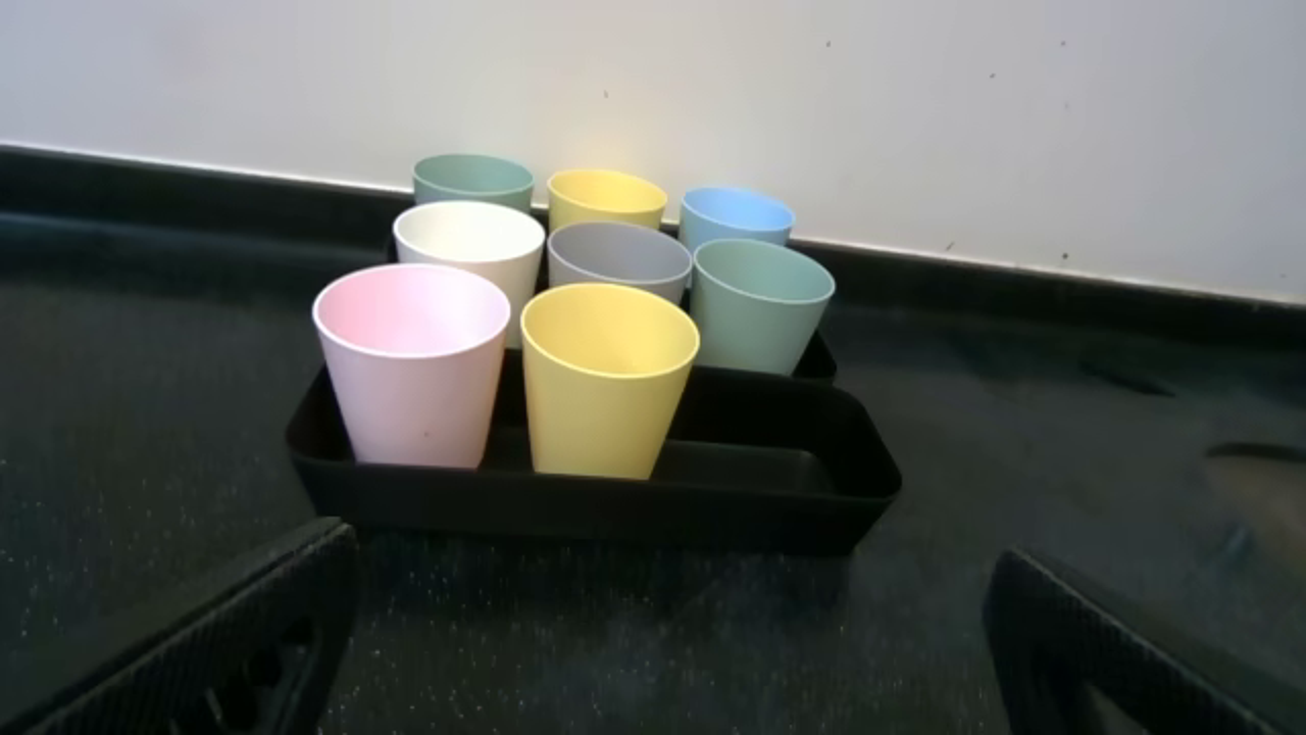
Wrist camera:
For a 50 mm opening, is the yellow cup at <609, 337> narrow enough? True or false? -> False.
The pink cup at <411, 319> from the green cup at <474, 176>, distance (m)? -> 0.173 m.
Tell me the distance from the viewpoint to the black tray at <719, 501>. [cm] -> 27.1 cm.
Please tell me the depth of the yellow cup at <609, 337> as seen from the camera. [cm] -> 30.3 cm.
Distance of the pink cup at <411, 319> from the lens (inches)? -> 11.6 in.
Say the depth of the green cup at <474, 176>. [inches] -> 17.0 in.
